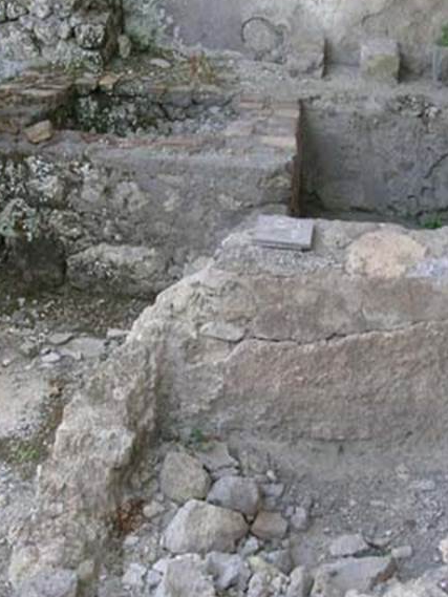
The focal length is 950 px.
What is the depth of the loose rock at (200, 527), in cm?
245.7
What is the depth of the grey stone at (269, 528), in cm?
261.6
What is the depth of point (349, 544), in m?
2.562
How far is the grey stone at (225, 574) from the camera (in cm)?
228.5
